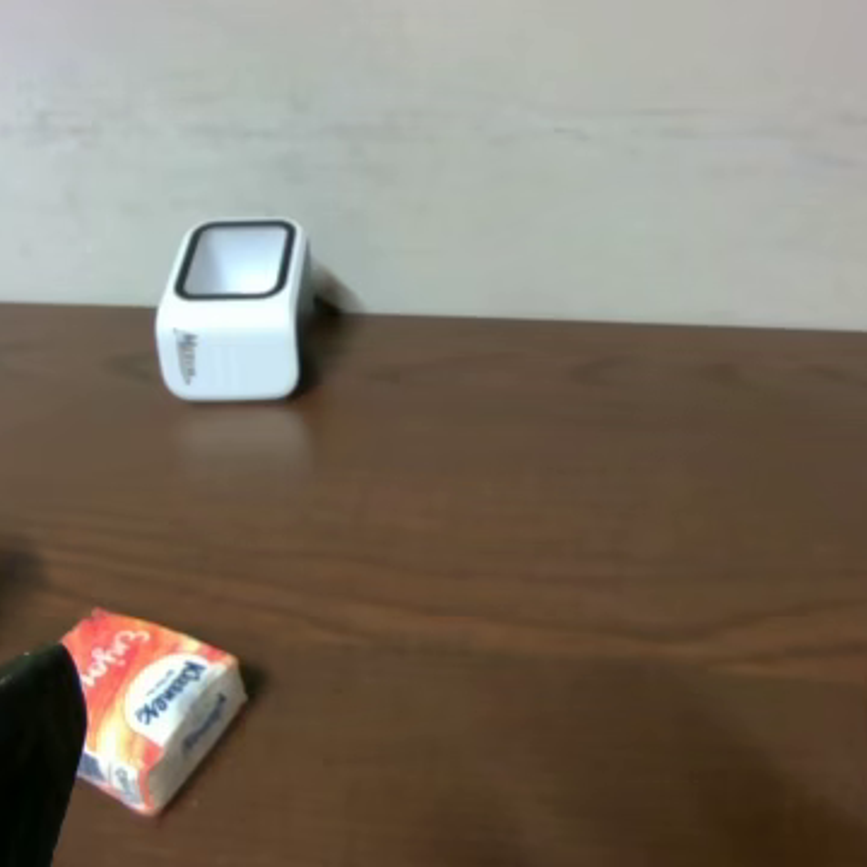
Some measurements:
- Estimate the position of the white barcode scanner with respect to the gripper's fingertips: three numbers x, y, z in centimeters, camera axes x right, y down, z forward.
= (-14.5, -10.7, 38.2)
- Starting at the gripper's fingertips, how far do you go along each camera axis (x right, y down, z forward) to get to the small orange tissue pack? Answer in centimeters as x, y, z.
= (-10.7, 5.6, 17.8)
